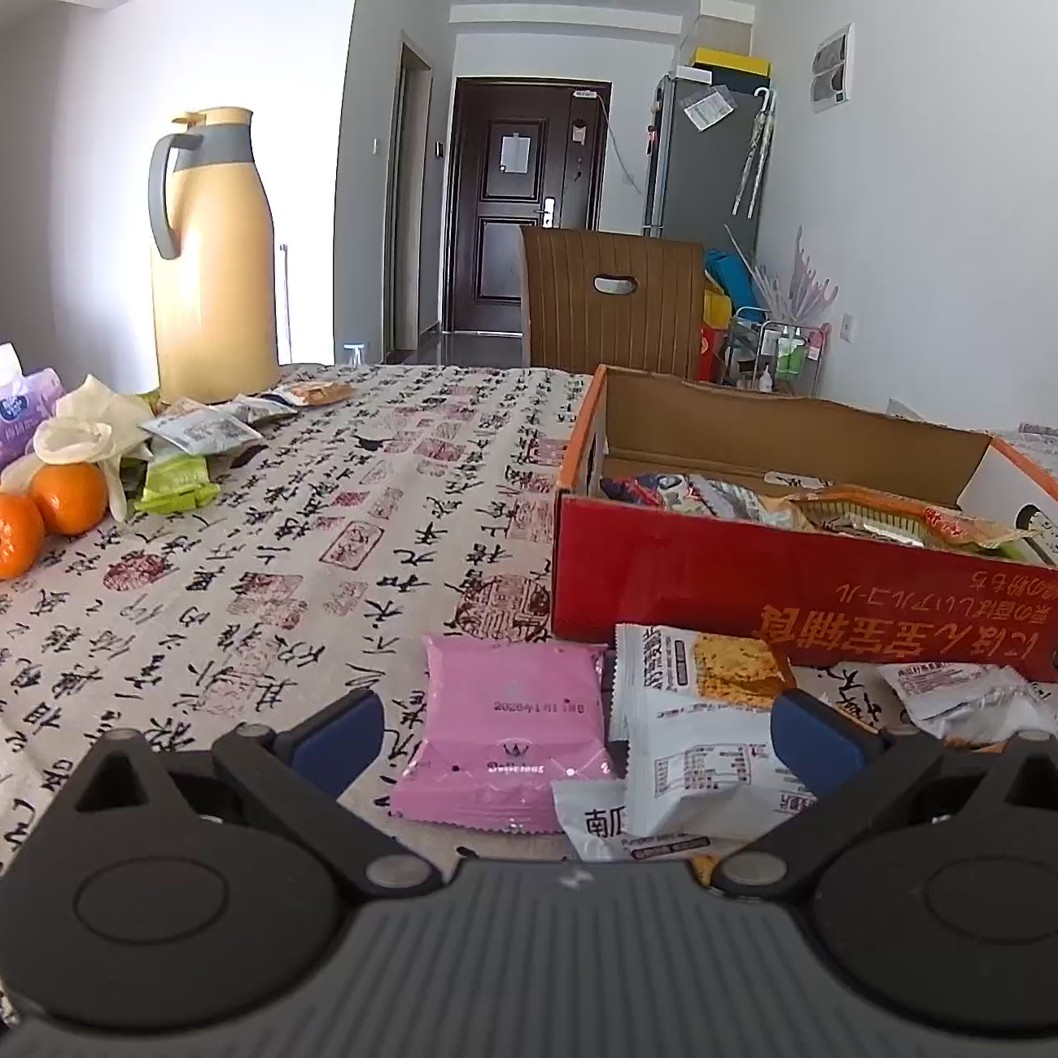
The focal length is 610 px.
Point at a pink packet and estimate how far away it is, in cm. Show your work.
Location: (515, 714)
Edges: (424, 729), (604, 743)
Span in pixels = sqrt((604 - 424)^2 + (743 - 729)^2) = 181 px
Actual span: about 5.7 cm
Distance from the camera = focal length * actual span / span in pixels = 610 * 5.7 / 181 = 19.2 cm
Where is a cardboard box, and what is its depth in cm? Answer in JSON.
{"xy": [823, 596], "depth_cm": 23.2}
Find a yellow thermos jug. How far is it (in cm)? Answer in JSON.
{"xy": [212, 222], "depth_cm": 43.5}
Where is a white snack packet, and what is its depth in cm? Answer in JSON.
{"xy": [967, 703], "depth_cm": 20.4}
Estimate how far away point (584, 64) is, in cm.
342.6
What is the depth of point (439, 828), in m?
0.172
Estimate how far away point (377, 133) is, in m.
2.464
